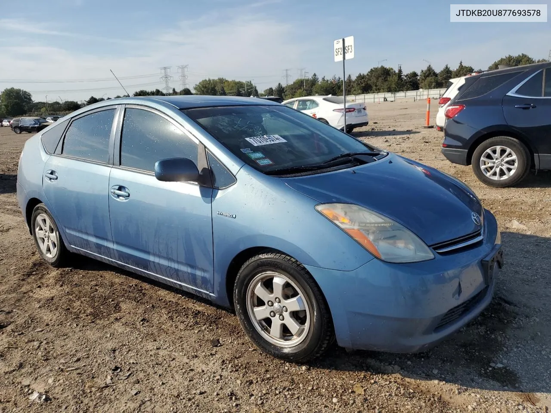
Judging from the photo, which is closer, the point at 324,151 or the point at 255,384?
the point at 255,384

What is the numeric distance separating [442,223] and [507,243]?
2.26 metres

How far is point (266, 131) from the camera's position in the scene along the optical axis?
328cm

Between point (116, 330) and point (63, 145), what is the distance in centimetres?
194

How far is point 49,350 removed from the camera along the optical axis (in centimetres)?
288

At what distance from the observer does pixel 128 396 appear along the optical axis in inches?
93.4

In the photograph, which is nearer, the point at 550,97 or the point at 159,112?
the point at 159,112

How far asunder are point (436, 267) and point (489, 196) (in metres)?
4.31

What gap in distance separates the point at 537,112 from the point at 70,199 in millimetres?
5919

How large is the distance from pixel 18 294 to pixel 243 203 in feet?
8.38

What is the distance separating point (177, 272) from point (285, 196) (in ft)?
3.50

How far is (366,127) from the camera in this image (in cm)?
1814

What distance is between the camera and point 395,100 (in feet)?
218

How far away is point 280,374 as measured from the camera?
2.51m

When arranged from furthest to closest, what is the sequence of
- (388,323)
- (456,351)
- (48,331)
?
(48,331), (456,351), (388,323)

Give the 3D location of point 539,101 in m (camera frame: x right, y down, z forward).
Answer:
(3.64, -1.45, 5.90)

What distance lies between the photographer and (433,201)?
2631mm

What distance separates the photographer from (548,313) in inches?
117

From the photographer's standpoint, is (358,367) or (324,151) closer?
(358,367)

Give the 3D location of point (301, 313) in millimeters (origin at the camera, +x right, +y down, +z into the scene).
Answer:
(152, 625, 2488)

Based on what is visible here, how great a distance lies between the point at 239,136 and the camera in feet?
10.0

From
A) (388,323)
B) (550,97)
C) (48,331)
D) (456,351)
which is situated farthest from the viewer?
(550,97)

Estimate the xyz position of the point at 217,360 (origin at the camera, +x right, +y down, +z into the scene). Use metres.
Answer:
(-0.36, 0.96, 2.67)
